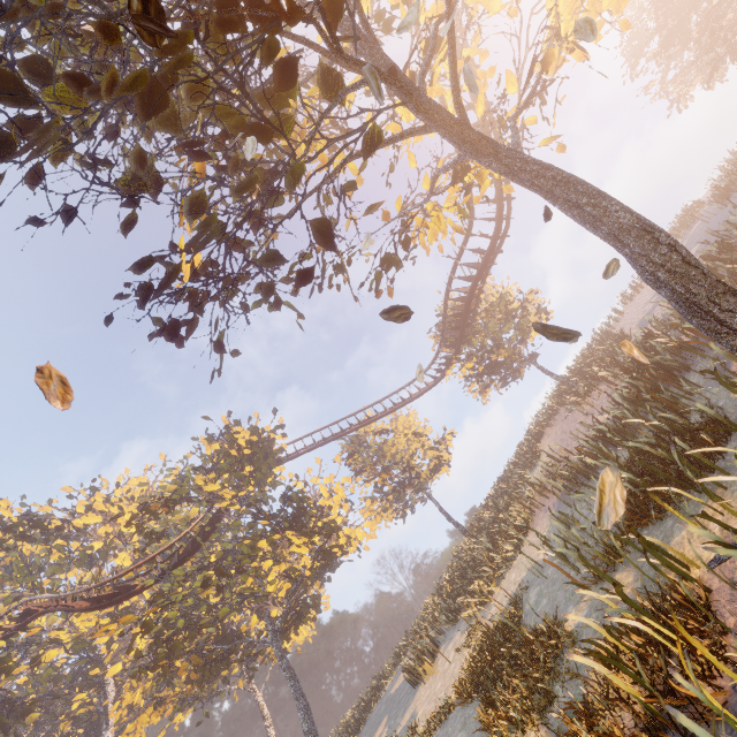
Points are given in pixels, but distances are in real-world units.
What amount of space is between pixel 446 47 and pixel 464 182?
94.1 inches

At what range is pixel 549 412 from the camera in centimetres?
2872

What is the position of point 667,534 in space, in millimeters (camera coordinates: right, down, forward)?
(5173, 2880, 6379)

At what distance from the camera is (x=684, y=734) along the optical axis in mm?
3504

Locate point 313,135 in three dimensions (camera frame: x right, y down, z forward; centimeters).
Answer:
(-62, -264, 417)

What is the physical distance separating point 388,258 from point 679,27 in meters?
33.0

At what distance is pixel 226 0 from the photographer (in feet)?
10.2

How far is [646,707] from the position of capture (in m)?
3.98

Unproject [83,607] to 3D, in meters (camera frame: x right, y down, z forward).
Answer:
(-15.18, 12.73, 19.62)

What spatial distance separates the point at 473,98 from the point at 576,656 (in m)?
20.3

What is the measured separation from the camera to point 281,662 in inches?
803

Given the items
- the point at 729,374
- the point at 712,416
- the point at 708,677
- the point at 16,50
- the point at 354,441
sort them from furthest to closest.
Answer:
the point at 354,441
the point at 729,374
the point at 712,416
the point at 16,50
the point at 708,677

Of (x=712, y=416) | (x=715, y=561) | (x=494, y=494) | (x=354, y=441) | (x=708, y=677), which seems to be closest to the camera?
(x=708, y=677)

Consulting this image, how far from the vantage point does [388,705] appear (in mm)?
21531

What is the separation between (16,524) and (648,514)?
42675mm

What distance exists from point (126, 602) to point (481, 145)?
51.8 m

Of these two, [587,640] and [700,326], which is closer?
[700,326]

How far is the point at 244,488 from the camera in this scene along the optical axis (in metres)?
26.6

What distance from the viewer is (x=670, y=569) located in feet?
17.1

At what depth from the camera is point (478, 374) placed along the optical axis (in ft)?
87.0

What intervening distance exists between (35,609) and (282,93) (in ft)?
113

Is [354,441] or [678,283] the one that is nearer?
[678,283]

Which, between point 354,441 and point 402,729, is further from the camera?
point 354,441
